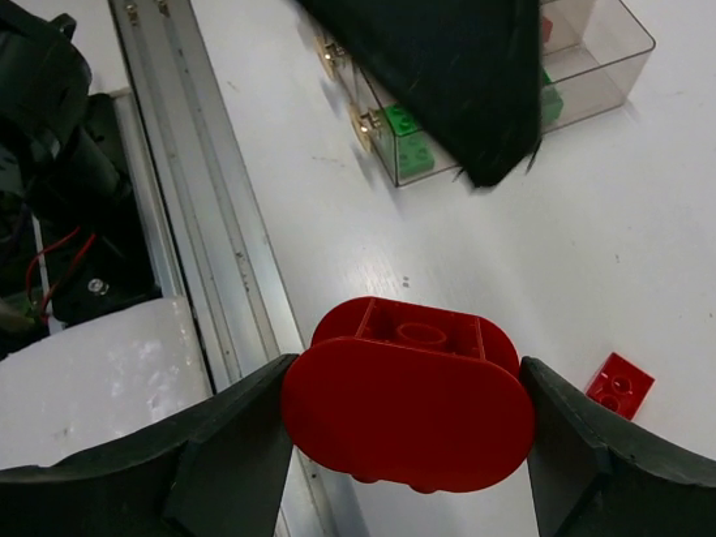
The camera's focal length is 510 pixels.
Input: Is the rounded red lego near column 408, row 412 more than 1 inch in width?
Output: yep
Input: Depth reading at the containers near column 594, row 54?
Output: 18 inches
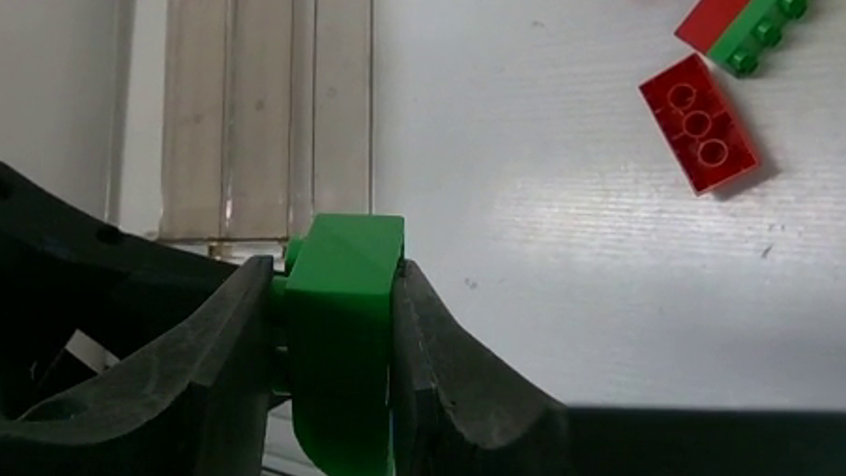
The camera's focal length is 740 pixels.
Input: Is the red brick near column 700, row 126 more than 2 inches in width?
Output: nope
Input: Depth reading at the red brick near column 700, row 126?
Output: 14 inches
